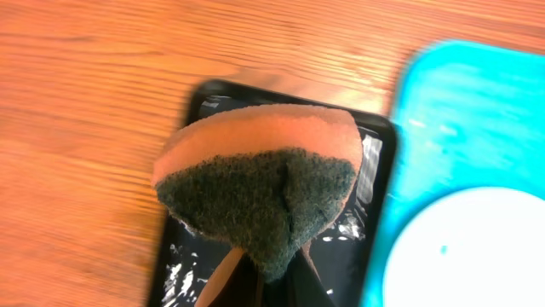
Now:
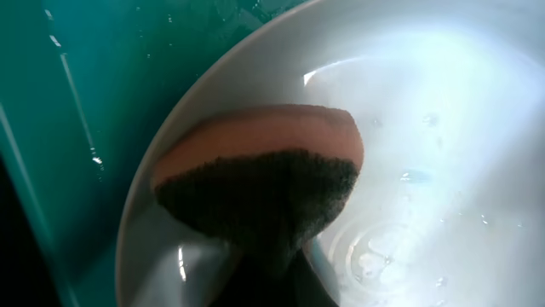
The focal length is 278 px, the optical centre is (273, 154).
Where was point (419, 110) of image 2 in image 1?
[502, 230]
